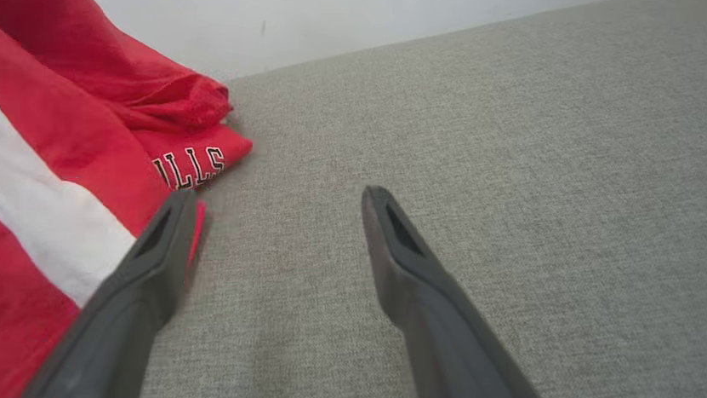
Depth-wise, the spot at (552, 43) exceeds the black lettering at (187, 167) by 4.2 in.
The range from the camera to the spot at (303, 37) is 20.4 in.
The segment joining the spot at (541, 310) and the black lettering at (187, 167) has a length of 7.0 in.
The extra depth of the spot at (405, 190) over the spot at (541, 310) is 2.0 in.
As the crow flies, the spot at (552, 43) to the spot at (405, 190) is 7.9 in.
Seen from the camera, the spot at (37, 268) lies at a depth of 5.8 in.
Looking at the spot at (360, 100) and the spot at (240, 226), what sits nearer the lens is the spot at (240, 226).
